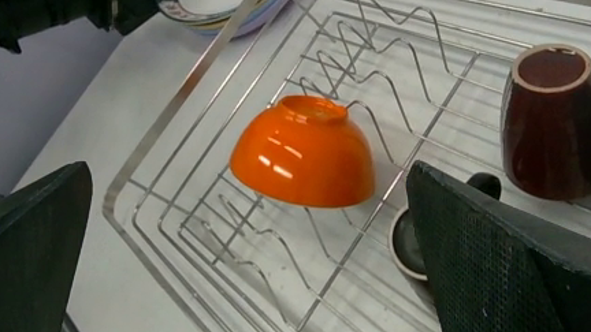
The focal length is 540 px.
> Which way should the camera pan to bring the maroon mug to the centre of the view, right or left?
right
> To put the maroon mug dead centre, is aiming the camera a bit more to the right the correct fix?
yes
